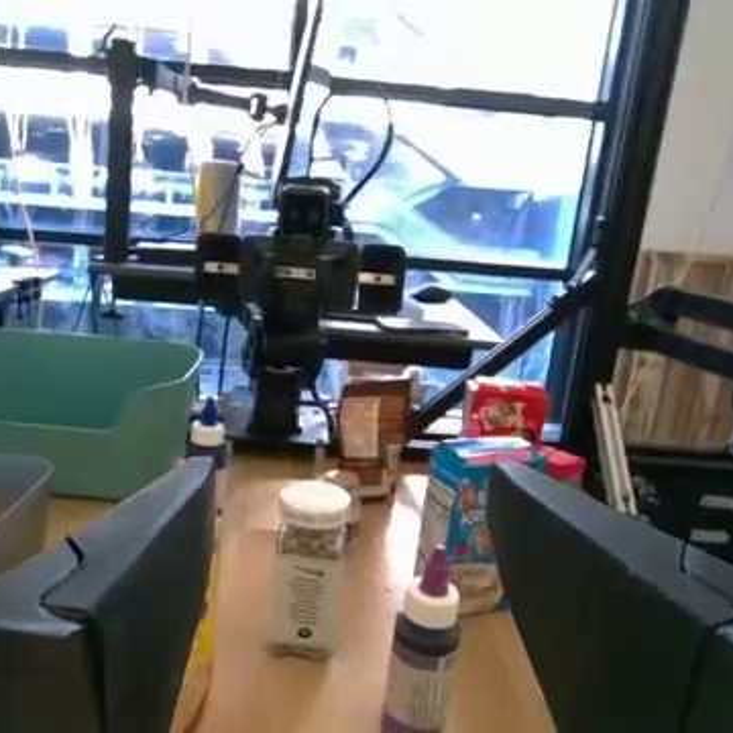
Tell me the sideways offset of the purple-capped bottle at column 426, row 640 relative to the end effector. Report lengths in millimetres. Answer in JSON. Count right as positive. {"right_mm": 60}
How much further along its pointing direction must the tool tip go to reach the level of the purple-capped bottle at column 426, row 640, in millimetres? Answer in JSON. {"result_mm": 176}
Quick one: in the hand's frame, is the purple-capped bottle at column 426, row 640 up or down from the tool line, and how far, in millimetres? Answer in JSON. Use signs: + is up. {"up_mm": -190}
